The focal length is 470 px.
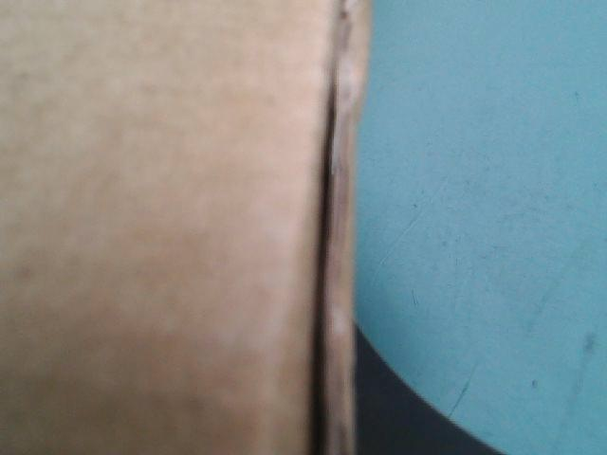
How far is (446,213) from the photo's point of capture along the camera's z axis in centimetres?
27.7

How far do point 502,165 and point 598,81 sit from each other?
77 millimetres

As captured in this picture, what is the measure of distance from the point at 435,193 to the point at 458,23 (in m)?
0.111

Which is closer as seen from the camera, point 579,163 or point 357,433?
point 357,433

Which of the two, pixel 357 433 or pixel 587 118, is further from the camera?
pixel 587 118

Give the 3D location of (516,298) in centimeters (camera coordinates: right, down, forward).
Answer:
(12.0, 5.2, 26.5)

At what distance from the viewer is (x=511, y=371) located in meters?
0.260

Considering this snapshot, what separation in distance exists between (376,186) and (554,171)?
103mm

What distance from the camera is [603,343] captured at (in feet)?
0.842

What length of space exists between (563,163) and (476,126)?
0.053 meters

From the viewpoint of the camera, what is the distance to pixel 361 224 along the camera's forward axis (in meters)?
0.282

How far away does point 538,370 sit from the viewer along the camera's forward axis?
0.258m

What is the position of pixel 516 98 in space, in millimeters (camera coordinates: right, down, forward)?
(129, -65, 284)

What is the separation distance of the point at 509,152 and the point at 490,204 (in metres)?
0.034

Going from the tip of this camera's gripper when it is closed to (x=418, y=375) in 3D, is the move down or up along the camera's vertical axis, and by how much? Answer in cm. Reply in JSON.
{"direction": "down", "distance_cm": 6.4}

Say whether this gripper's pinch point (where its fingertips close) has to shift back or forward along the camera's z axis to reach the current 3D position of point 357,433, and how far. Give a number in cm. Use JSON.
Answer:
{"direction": "back", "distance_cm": 5.8}

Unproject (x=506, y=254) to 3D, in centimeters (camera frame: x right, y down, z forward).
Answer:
(11.7, 2.8, 27.0)

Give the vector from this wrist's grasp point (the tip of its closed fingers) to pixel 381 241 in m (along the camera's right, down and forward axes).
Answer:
(0.046, -0.011, 0.157)

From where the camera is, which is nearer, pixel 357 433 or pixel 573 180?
pixel 357 433

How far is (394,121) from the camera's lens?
0.290m

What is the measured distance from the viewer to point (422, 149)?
0.285 m

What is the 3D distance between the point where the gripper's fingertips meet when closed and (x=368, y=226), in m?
0.165

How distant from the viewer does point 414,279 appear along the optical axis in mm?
273

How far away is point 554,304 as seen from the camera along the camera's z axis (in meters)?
0.263

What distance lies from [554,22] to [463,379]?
0.725 ft
